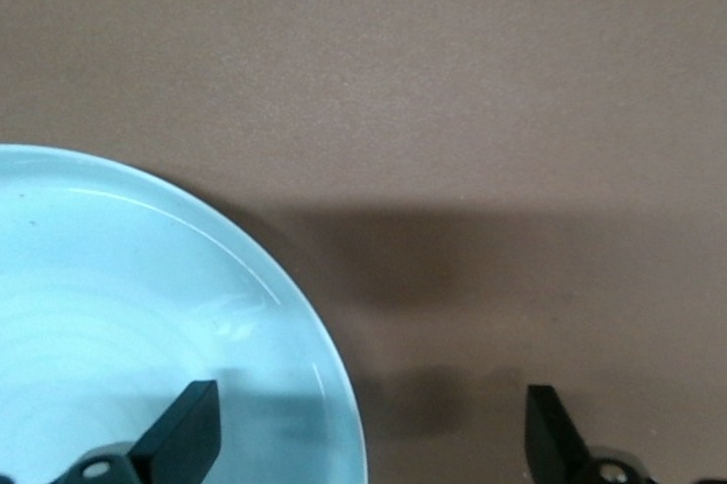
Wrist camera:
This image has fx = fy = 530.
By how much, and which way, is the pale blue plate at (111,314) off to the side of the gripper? left by 7.8cm
